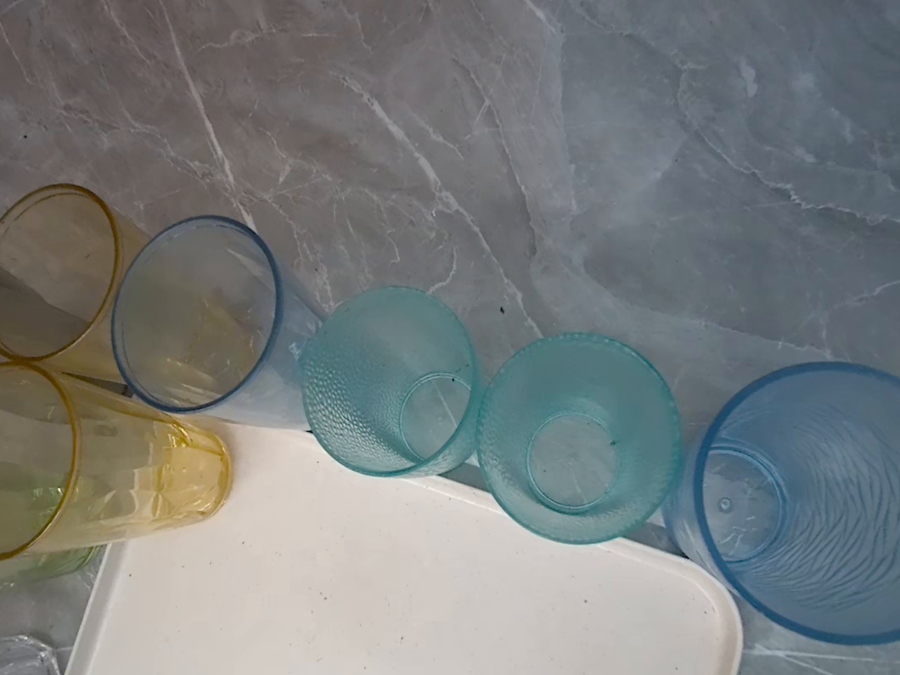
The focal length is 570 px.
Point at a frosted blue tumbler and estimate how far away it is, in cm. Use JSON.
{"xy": [580, 447], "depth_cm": 33.6}
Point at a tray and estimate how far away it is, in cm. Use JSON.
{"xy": [370, 596], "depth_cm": 34.9}
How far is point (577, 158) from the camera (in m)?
0.366
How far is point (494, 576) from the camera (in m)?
0.334
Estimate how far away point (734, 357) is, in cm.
32.7
